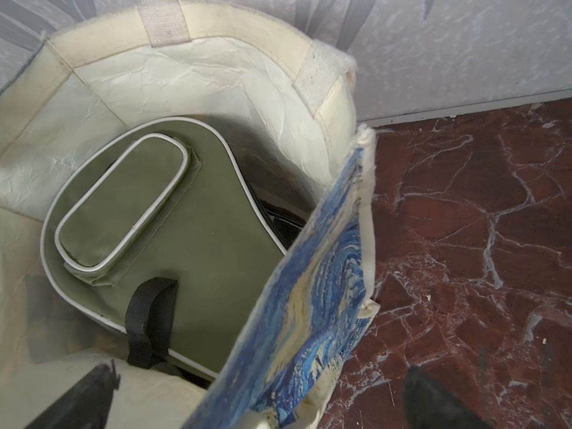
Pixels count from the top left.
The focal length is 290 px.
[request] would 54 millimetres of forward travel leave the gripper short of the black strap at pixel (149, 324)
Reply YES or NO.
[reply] YES
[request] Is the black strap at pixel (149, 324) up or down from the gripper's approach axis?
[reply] down
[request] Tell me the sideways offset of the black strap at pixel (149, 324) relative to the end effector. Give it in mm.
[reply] left: 83
